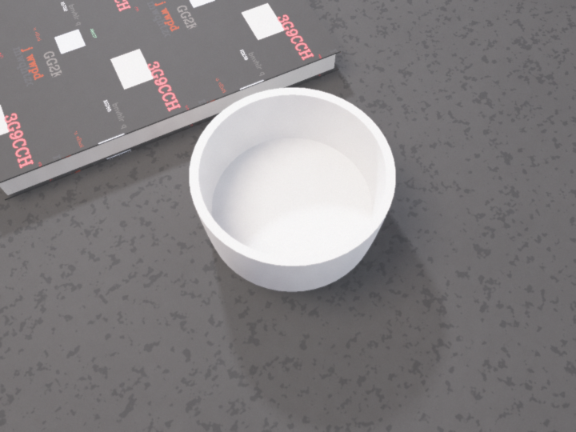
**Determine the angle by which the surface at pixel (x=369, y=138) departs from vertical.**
2 deg

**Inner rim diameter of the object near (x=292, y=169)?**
8 cm

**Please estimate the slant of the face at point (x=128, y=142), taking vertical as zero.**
0 deg

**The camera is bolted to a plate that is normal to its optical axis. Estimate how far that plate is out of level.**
26 deg

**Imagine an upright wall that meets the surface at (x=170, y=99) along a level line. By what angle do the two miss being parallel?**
90 deg

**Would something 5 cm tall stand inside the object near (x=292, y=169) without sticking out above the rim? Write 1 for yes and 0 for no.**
0

